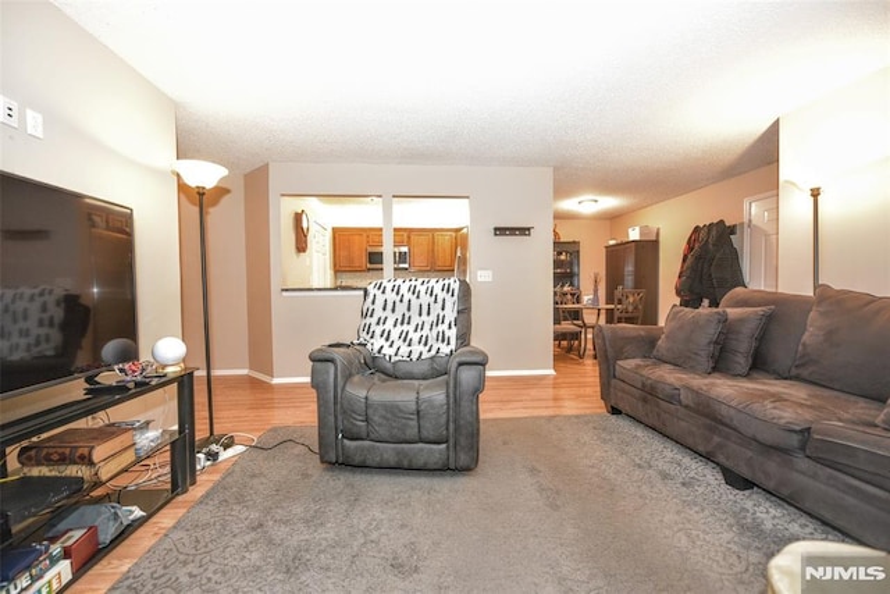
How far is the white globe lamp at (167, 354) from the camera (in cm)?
182.8
